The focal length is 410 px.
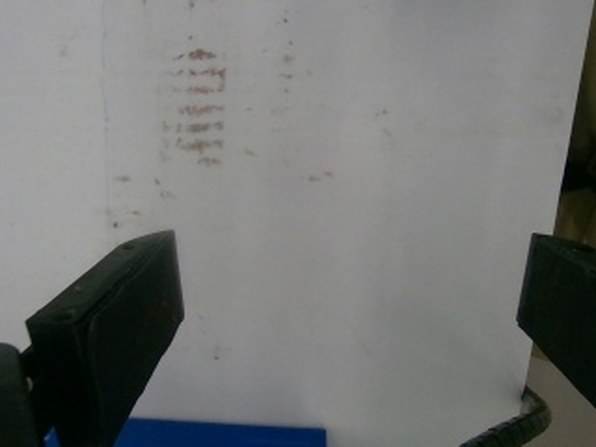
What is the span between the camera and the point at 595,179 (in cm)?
38.5

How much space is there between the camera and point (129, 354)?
74mm

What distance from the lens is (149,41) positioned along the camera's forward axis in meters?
0.255

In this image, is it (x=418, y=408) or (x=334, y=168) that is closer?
(x=334, y=168)

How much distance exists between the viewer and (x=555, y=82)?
248 mm

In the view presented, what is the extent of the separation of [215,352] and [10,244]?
0.523 ft

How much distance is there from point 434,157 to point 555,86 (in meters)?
0.086

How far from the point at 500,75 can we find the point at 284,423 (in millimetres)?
279

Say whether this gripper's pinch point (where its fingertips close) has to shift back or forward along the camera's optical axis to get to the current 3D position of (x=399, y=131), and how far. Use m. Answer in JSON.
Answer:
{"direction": "forward", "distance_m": 0.144}

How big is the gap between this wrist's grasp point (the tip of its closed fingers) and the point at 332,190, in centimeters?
15.5

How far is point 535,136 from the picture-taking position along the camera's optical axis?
9.99 inches

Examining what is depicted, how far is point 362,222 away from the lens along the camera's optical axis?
268mm

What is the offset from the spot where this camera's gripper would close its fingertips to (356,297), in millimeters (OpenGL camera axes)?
(27, -43, -163)

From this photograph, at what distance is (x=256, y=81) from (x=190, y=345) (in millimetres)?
186

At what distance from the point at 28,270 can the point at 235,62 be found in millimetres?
202

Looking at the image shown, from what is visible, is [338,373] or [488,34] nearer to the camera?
[488,34]

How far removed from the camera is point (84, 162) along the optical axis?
0.270 metres

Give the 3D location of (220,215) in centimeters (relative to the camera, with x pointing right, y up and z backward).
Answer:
(-5.1, 0.6, -27.1)

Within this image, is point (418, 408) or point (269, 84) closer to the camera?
point (269, 84)

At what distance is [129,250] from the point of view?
0.087 m

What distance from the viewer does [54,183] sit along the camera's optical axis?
0.896ft

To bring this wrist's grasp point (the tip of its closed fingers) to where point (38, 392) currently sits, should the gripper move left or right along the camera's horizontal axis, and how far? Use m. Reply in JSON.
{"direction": "left", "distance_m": 0.052}

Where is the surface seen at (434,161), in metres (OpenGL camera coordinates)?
(0.089, 0.040, -0.259)

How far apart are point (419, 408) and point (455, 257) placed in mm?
114

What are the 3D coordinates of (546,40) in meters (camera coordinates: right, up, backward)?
(0.154, 0.114, -0.244)
